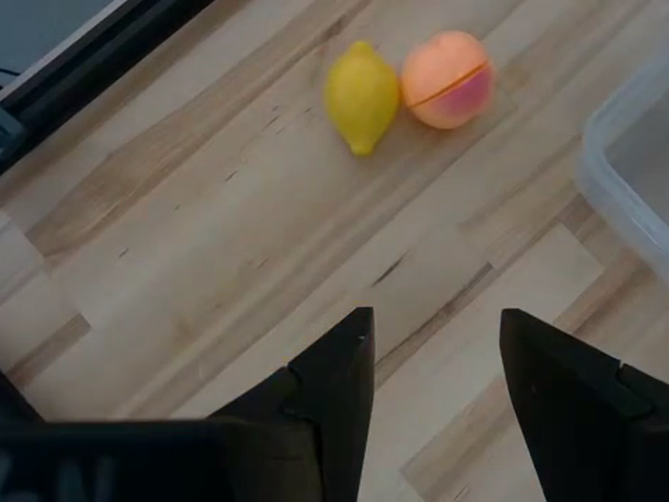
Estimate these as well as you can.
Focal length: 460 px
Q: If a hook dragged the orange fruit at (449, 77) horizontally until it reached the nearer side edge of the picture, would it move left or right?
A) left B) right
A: B
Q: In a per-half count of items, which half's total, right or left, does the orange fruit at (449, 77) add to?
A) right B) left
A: A
